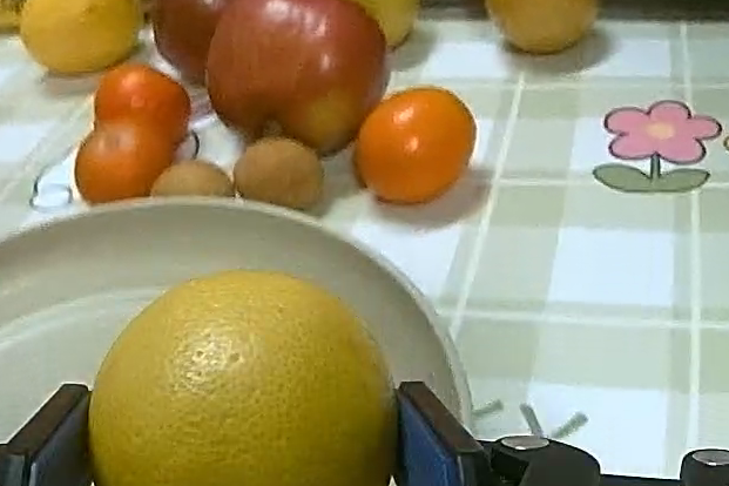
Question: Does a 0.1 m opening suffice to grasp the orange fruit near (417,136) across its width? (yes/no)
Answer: yes

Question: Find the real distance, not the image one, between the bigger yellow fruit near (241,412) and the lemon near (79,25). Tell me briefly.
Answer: About 0.318 m.

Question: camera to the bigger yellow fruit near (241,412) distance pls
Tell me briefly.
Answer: Looks like 0.118 m.

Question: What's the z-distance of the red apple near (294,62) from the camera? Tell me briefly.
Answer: Roughly 0.293 m from the viewpoint.

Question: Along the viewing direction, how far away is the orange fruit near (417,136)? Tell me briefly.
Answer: It's 0.271 m away.

